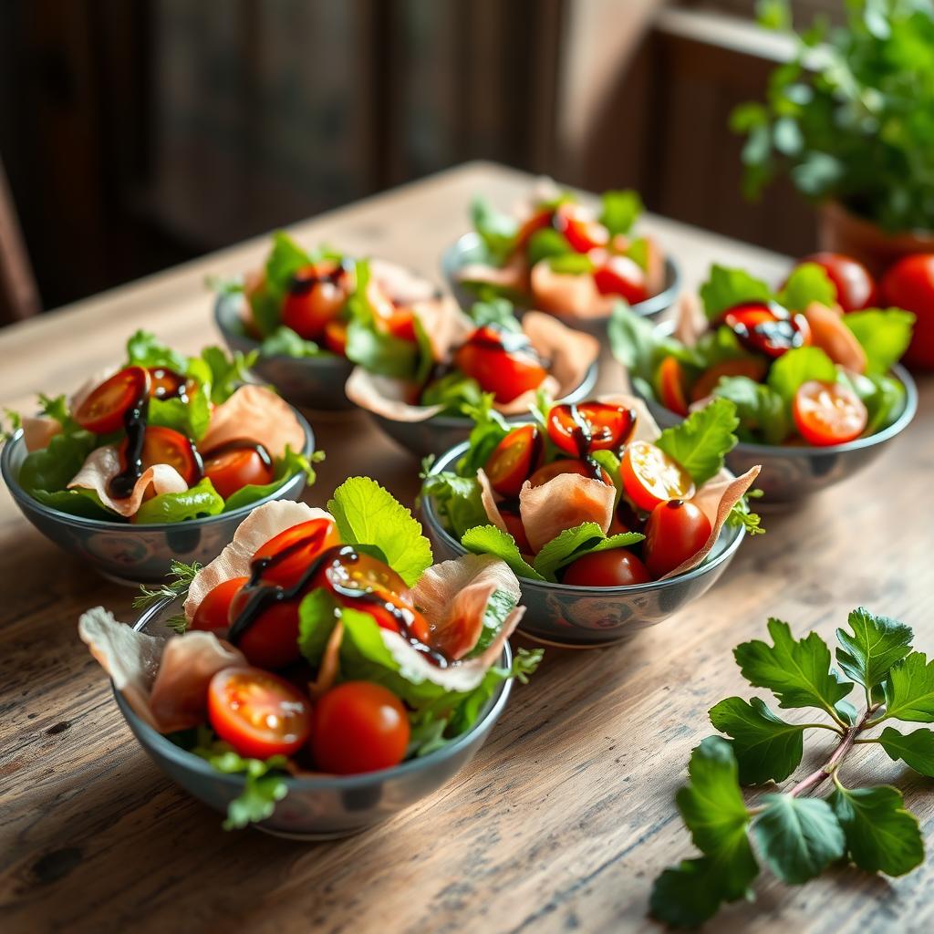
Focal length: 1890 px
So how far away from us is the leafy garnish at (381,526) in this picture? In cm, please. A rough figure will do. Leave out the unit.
61
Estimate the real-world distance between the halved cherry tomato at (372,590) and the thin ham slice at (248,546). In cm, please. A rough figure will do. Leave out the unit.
7
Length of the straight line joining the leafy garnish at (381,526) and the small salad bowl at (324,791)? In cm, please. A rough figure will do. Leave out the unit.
10
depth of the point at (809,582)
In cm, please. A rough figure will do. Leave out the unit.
73
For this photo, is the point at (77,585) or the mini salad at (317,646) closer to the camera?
mini salad at (317,646)
